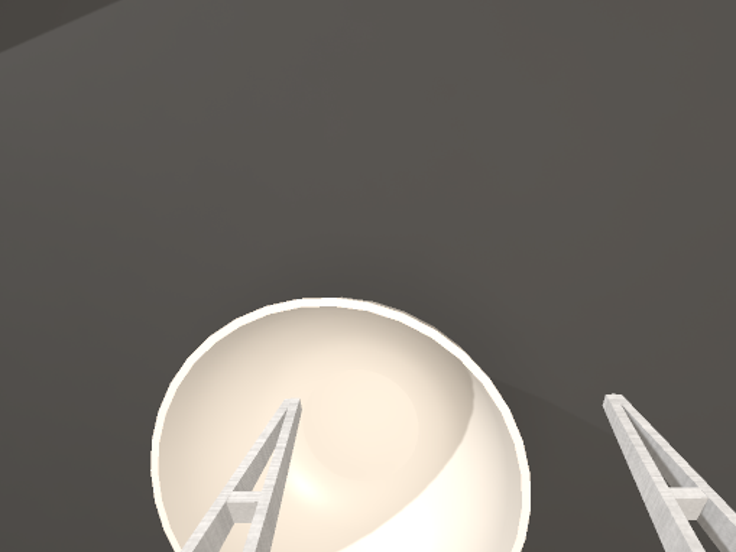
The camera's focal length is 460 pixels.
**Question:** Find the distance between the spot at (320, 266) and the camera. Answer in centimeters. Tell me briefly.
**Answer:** The distance from the camera to the spot at (320, 266) is 21.5 cm.

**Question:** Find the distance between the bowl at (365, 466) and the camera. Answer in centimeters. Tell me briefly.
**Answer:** The distance from the camera to the bowl at (365, 466) is 21.9 cm.

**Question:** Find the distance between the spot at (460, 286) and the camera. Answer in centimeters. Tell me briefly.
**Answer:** The distance from the camera to the spot at (460, 286) is 20.4 cm.

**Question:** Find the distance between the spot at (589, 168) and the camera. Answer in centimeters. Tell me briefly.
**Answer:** The distance from the camera to the spot at (589, 168) is 18.8 cm.

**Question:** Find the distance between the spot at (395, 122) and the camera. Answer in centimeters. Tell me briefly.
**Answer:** The distance from the camera to the spot at (395, 122) is 20.0 cm.

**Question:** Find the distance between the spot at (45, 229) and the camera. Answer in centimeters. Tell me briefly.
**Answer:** The distance from the camera to the spot at (45, 229) is 23.8 cm.

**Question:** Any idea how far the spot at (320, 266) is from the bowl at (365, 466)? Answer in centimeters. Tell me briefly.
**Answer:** distance from the spot at (320, 266) to the bowl at (365, 466) is roughly 9.7 cm

